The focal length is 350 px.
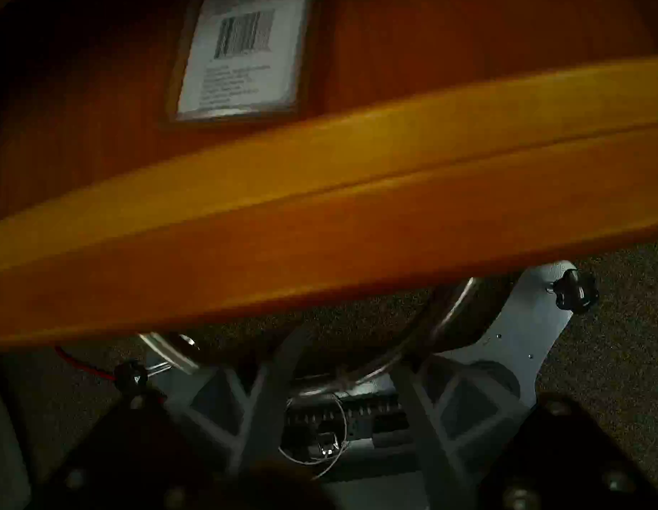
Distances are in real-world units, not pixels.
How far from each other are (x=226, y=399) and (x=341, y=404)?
0.485 meters

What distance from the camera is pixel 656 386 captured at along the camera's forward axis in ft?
1.724

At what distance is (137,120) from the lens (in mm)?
162

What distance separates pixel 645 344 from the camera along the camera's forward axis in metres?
0.535

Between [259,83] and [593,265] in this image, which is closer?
[259,83]

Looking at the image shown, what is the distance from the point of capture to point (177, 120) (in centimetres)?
14.5

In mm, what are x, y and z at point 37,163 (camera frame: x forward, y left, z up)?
(176, 164, 50)

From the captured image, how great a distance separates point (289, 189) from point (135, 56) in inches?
6.63

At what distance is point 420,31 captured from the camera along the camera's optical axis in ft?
0.441

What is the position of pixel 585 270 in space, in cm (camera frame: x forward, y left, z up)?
(56.2, -45.4, -2.9)

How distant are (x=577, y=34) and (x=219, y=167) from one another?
0.513 feet

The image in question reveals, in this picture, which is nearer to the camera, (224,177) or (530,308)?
(224,177)

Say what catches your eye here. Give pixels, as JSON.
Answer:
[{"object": "brass bail handle", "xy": [449, 316]}]

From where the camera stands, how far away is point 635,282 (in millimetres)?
545

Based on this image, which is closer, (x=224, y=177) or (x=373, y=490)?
(x=224, y=177)

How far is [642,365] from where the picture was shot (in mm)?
535

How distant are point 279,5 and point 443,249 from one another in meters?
0.132

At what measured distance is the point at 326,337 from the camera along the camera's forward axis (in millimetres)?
646
